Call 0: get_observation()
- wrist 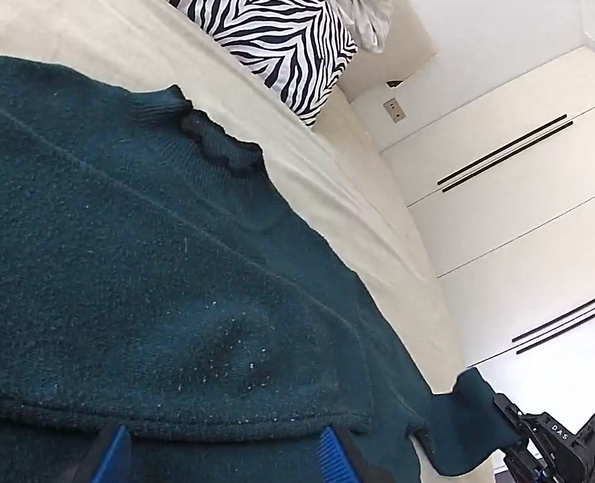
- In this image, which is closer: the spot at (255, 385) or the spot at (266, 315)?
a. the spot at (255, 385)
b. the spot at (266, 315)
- a. the spot at (255, 385)
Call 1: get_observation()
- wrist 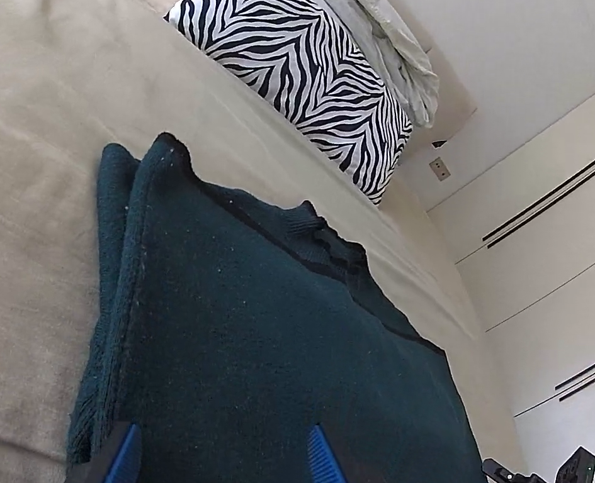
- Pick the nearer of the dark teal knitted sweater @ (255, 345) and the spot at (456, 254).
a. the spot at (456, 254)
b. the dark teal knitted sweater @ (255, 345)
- b. the dark teal knitted sweater @ (255, 345)
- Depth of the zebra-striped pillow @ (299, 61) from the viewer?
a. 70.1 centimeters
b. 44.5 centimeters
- a. 70.1 centimeters
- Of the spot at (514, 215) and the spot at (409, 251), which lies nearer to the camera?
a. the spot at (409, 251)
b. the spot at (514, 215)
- a. the spot at (409, 251)
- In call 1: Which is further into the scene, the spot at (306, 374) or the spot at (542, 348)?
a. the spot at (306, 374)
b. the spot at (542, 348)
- b. the spot at (542, 348)
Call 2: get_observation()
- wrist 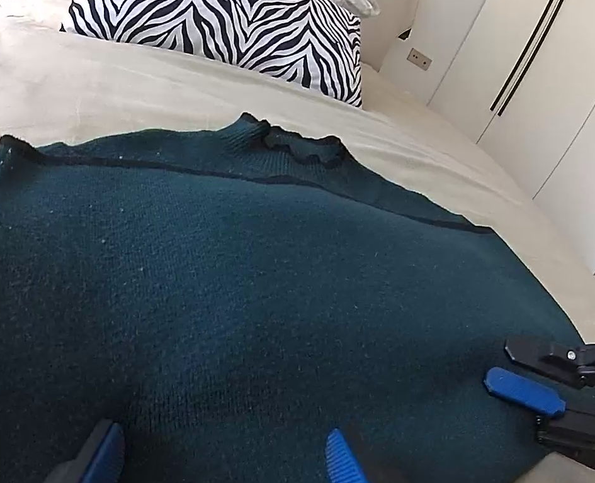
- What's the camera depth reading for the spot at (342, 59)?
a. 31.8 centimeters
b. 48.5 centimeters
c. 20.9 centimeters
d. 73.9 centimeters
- d. 73.9 centimeters
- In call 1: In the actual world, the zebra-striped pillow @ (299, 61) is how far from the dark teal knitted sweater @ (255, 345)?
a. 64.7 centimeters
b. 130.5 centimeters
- a. 64.7 centimeters
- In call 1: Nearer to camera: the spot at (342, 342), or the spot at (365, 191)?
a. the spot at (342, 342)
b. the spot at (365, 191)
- a. the spot at (342, 342)
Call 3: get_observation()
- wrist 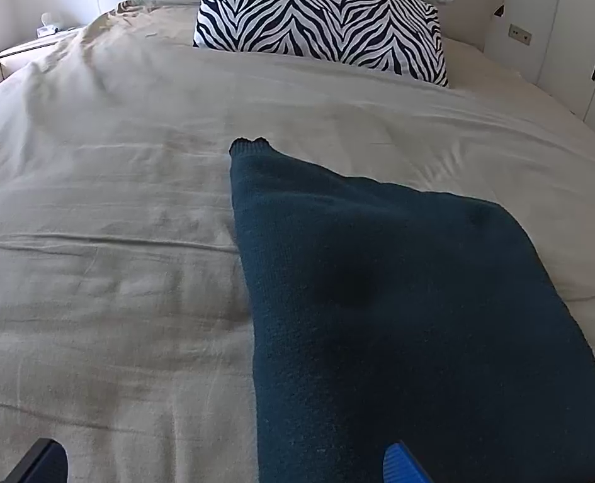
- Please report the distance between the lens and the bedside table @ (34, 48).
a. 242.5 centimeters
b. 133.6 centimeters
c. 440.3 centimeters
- b. 133.6 centimeters
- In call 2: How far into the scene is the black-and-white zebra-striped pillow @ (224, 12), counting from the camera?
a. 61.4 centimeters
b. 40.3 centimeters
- a. 61.4 centimeters
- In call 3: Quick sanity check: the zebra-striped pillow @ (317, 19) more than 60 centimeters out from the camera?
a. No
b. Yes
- b. Yes
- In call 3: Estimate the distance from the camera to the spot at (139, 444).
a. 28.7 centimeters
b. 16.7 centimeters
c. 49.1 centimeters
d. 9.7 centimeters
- b. 16.7 centimeters
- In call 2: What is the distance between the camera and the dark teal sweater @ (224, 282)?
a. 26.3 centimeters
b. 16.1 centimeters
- b. 16.1 centimeters
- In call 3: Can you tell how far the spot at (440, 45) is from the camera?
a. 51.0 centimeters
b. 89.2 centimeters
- b. 89.2 centimeters
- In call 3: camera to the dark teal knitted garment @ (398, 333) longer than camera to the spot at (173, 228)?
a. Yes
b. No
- b. No
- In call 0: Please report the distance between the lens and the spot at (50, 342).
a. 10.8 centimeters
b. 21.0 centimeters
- a. 10.8 centimeters
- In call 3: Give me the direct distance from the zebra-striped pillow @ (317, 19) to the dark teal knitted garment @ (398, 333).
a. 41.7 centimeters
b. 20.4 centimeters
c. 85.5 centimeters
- c. 85.5 centimeters
